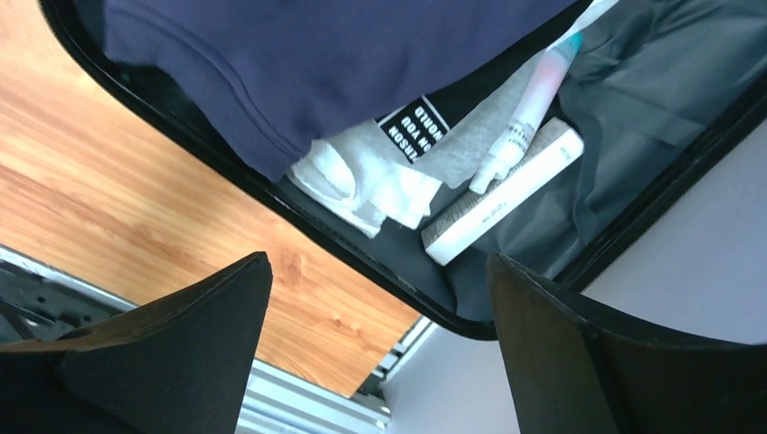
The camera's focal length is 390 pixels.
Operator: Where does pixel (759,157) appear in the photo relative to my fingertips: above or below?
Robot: In the photo, pixel (759,157) is above the fingertips.
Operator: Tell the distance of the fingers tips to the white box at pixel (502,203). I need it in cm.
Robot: Around 22.7 cm to the white box at pixel (502,203).
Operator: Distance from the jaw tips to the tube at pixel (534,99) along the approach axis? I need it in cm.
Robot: I'd say 19.1 cm.
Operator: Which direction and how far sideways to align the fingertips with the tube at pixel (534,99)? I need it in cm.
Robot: It comes to 13.1 cm right.
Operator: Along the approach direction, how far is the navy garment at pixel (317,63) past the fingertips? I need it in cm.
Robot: Approximately 11.3 cm.
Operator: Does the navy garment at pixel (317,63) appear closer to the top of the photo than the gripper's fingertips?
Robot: Yes.
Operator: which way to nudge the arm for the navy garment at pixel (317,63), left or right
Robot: Left for the navy garment at pixel (317,63).
